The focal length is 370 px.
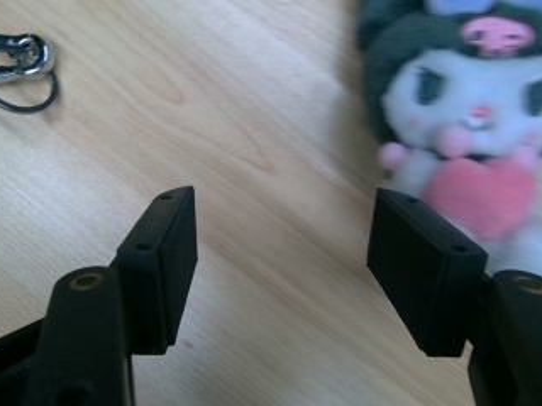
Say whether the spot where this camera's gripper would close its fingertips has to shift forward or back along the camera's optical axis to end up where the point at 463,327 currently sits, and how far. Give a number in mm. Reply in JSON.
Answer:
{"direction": "back", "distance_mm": 35}

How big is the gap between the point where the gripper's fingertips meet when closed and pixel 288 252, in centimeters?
4.5

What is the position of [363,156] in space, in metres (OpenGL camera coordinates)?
(0.039, 0.020, -0.160)

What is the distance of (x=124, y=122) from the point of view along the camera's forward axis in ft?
0.51

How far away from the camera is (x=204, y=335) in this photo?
151 millimetres

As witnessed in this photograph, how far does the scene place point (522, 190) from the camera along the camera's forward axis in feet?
0.36

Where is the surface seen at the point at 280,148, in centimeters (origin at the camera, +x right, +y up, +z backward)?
(0.4, 2.3, -15.8)

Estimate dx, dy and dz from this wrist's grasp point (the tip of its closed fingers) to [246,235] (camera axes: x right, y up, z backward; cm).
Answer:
(-1.4, -0.7, -4.2)

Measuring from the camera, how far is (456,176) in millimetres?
112

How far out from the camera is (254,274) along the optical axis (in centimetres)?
15.4

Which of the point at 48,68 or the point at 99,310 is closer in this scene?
the point at 99,310

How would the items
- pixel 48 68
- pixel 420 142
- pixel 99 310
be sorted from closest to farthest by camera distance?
pixel 99 310, pixel 420 142, pixel 48 68

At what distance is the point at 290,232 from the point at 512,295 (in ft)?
0.31

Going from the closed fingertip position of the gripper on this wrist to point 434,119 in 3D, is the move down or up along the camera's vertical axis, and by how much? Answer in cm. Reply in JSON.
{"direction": "up", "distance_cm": 3.3}

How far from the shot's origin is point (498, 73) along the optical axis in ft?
0.38

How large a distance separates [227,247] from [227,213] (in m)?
0.01

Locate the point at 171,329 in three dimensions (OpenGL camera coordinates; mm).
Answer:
(-21, -27, -77)

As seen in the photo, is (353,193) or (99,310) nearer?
(99,310)

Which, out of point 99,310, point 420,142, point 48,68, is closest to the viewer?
point 99,310

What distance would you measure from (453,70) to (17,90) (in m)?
0.17

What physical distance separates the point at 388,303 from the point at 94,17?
177 millimetres

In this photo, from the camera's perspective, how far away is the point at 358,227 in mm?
158

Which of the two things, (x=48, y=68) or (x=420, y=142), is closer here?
(x=420, y=142)

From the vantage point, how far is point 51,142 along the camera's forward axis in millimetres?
152

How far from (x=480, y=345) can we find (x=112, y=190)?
0.453 feet

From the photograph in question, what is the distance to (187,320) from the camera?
151 mm

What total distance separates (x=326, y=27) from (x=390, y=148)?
68 mm
